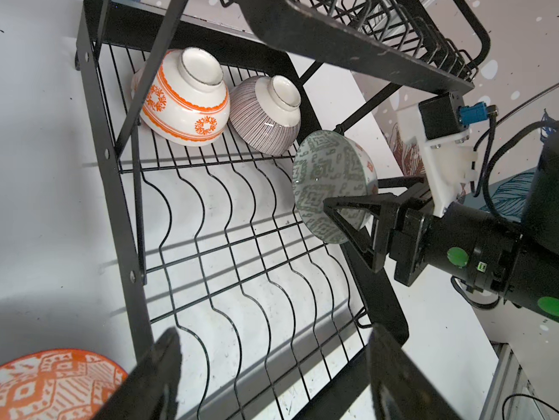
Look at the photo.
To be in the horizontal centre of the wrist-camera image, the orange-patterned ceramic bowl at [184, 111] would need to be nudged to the right.
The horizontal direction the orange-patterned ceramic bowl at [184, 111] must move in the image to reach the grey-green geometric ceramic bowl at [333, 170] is right.
